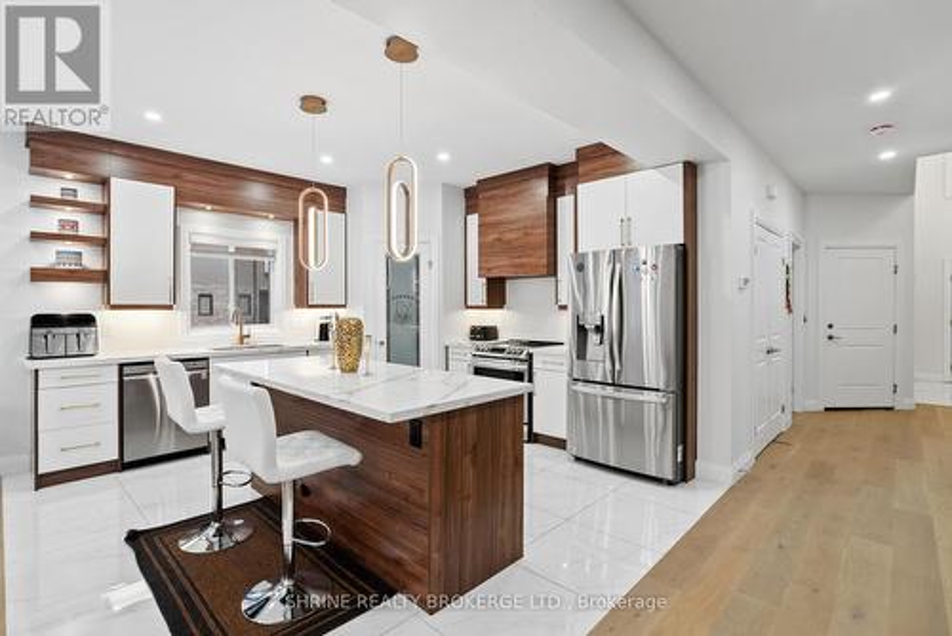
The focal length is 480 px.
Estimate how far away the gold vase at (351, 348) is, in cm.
289.8
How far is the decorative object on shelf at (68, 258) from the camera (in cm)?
412.5
